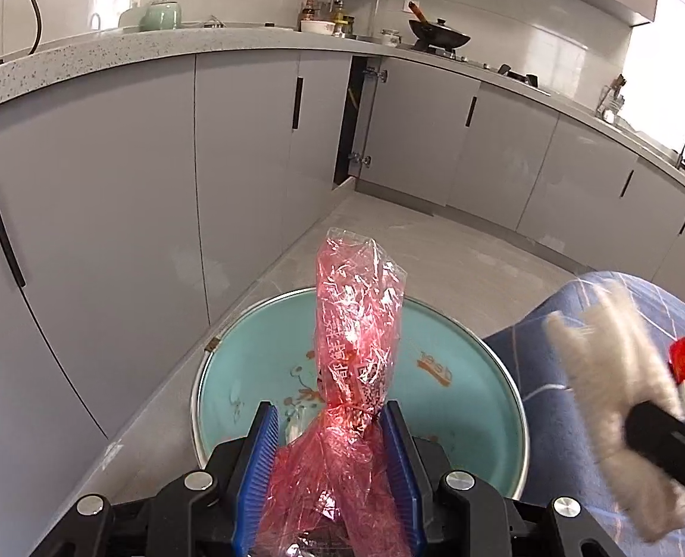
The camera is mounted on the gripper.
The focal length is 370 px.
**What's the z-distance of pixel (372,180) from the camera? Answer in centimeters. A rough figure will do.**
185 cm.

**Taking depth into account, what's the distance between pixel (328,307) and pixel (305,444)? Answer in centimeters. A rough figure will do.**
5 cm.

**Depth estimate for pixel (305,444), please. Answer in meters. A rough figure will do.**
0.11 m.

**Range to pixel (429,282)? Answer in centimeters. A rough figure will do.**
140 cm.

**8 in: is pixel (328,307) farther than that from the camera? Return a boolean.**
False

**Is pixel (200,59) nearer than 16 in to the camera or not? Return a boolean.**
False

